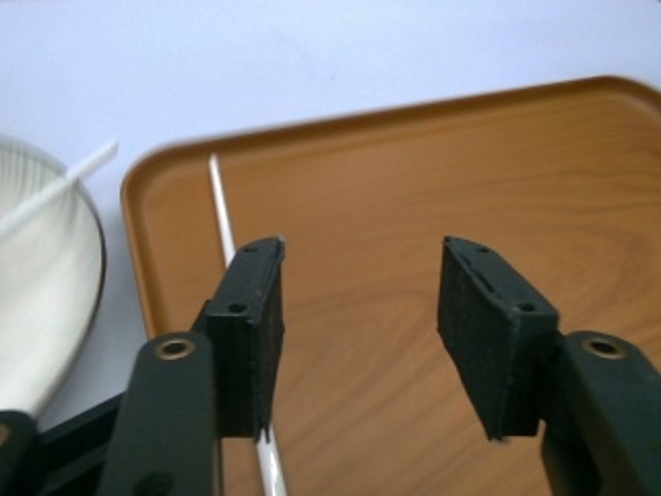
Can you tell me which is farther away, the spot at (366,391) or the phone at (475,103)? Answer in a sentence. The camera can't see the phone from here.
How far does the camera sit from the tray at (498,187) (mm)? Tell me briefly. Close to 261 millimeters.
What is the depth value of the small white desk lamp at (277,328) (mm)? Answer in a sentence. I can't tell, because I don't see any small white desk lamp.
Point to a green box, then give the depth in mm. I can't tell, because I don't see any green box.
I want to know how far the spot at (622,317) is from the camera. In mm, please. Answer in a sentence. The spot at (622,317) sits about 211 millimeters away.
